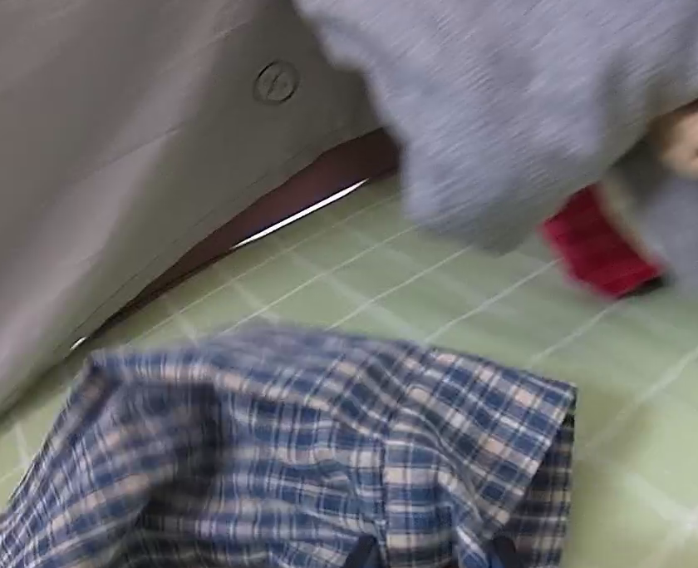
depth from camera for pixel (615, 319)
Answer in a sentence.
From where the picture was taken, pixel (615, 319) is about 26.0 centimetres away.
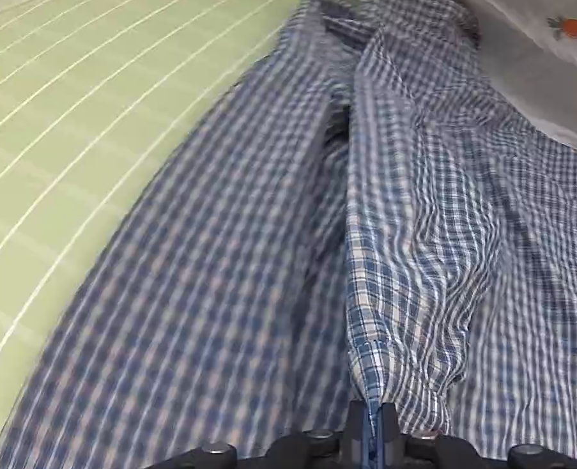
depth from camera for pixel (308, 23)
Answer in a sentence.
From where the picture was taken, pixel (308, 23) is about 43.8 centimetres away.
